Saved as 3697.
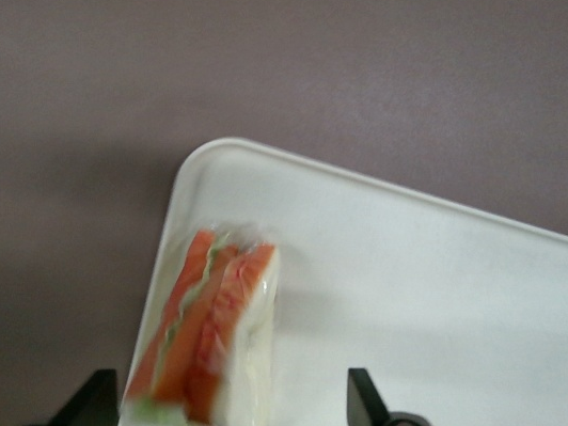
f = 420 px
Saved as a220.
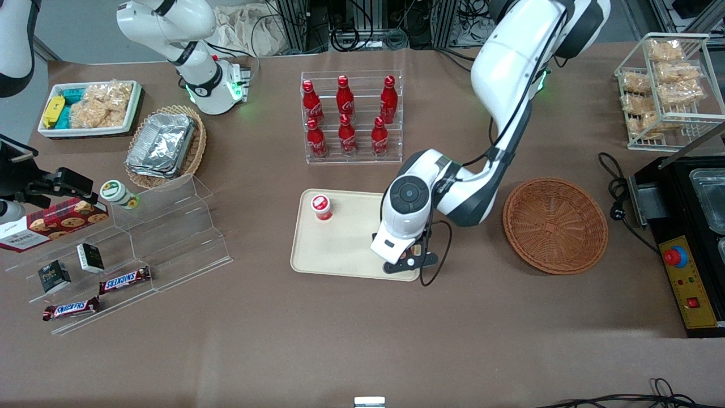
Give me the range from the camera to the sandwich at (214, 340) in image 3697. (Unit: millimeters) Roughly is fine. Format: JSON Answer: {"value_mm": 213}
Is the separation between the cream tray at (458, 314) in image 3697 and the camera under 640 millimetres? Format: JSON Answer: {"value": true}
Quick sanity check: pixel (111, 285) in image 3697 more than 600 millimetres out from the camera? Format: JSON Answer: {"value": false}
